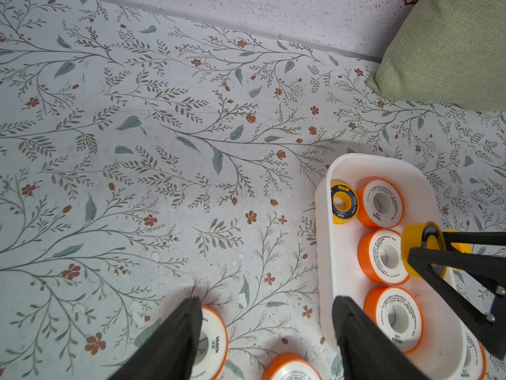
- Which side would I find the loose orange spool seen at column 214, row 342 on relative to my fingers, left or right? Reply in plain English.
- In the photo, the loose orange spool seen at column 214, row 342 is found to the left of the gripper.
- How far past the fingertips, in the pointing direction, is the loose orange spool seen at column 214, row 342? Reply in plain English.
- For the fingertips to be even with the loose orange spool seen at column 214, row 342, the arm must advance 68 millimetres.
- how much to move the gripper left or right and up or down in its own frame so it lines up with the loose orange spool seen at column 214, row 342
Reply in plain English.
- The sideways and vertical offset from the gripper's axis to the loose orange spool seen at column 214, row 342 is 62 millimetres left and 148 millimetres down.
